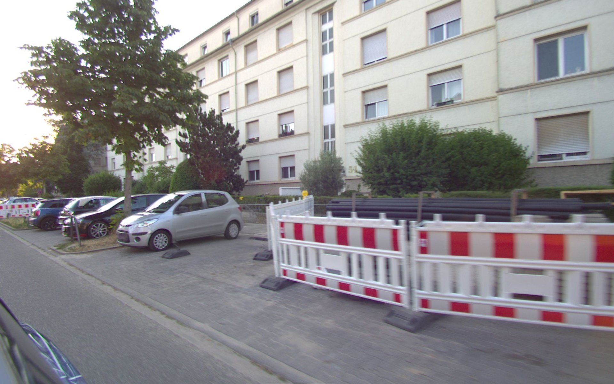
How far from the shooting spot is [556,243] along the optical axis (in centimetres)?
296

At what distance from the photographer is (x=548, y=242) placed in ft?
9.80

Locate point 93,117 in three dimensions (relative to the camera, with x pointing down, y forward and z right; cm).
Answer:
(-199, 887, -581)

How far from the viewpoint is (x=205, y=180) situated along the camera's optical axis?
21.7m

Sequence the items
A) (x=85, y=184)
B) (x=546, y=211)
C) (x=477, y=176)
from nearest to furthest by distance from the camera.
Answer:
(x=546, y=211) < (x=477, y=176) < (x=85, y=184)

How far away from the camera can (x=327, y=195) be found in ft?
45.3

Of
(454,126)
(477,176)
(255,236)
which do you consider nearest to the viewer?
(255,236)

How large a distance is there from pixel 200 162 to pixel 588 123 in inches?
751

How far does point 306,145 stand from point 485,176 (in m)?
12.3

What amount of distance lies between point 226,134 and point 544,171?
62.0ft

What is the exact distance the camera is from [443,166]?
418 inches

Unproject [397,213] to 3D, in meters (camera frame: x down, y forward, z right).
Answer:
(0.55, 8.12, 2.44)

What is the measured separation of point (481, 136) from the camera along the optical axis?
461 inches

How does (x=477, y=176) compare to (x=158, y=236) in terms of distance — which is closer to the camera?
(x=158, y=236)

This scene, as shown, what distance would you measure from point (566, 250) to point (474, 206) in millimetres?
4110

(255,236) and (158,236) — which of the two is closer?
(158,236)

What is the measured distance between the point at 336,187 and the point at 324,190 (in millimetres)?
606

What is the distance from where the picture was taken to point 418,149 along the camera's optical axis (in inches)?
412

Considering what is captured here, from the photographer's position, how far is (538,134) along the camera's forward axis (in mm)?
12389

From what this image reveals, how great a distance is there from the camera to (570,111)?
11.6 metres

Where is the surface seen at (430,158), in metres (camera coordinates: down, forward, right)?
(-1.05, 10.57, 4.24)

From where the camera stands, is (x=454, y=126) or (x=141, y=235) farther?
(x=454, y=126)

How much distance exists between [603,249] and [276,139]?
21048mm
